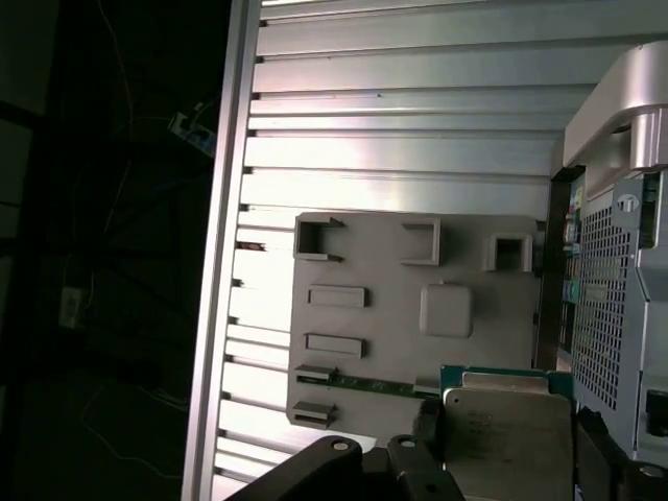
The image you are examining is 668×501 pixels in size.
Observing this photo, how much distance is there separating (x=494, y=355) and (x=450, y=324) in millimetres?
122

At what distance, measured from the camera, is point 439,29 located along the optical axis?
0.336 metres

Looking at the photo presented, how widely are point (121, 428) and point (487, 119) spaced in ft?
5.023

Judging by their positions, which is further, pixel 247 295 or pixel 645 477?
pixel 247 295

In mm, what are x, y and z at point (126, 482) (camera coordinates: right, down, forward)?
(-692, 755, 1378)

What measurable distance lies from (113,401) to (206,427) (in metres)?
1.280

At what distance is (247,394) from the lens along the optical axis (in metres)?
0.359

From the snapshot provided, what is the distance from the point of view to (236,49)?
0.379m

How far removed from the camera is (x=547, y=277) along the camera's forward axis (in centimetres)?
29.4

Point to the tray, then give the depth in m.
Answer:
[376, 276], 0.335 m

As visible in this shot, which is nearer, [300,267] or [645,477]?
[645,477]

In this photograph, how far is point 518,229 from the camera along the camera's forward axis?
31.1 cm

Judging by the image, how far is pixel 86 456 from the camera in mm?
1424

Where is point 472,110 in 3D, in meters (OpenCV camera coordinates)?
(0.111, -0.117, 0.325)

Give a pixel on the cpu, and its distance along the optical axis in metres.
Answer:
[508,444], 0.152 metres

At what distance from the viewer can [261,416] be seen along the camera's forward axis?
354mm

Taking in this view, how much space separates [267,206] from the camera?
1.201ft

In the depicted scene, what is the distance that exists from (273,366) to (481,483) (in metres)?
0.229

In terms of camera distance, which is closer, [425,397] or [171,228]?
[425,397]
